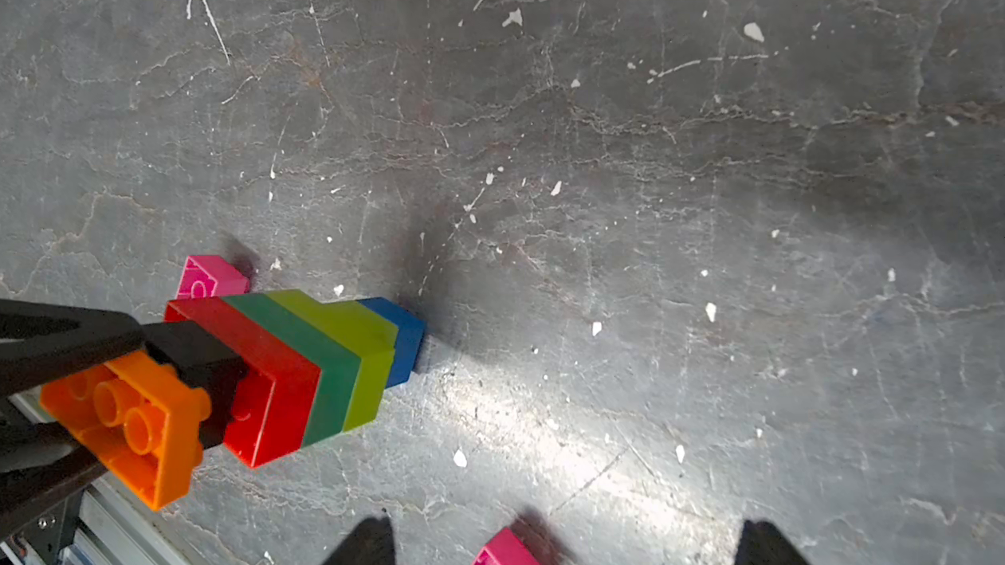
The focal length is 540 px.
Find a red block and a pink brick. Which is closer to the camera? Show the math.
Red block: at (274, 394), depth ≈ 18.1 cm
Pink brick: at (210, 278), depth ≈ 31.0 cm
Compare the depths: 18.1 < 31.0
Answer: red block
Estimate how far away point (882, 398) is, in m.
0.191
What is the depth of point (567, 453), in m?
0.241
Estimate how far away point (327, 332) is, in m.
0.221
